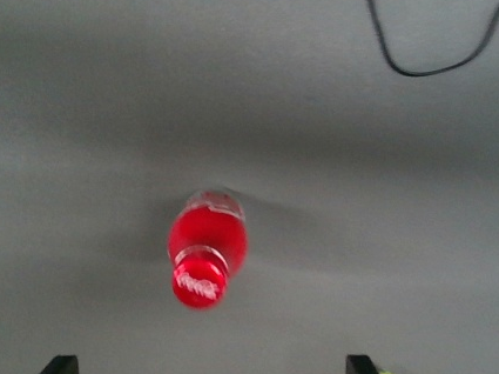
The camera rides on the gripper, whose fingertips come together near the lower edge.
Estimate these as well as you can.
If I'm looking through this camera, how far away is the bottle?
251 millimetres

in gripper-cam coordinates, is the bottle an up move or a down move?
up

